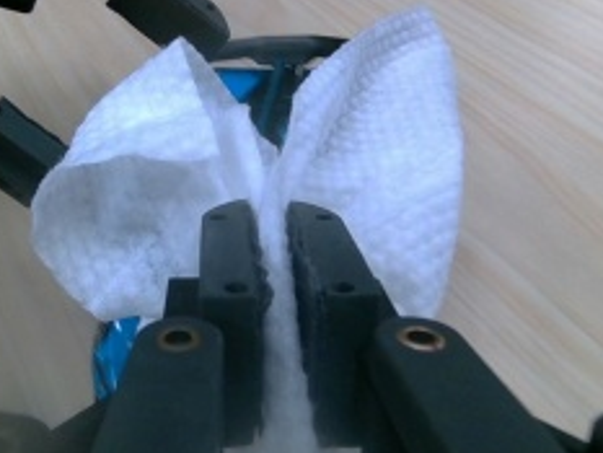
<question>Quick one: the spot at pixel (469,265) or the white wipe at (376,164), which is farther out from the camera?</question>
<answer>The spot at pixel (469,265).</answer>
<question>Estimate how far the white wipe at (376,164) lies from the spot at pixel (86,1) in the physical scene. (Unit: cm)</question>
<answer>25 centimetres.</answer>
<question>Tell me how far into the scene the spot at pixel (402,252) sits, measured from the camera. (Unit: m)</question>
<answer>0.11 metres.</answer>
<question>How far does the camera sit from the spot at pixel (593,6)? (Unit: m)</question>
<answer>0.25 metres.</answer>
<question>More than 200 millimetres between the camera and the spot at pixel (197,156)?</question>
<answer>Nope.</answer>
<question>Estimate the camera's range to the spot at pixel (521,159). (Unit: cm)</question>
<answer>21 centimetres.</answer>
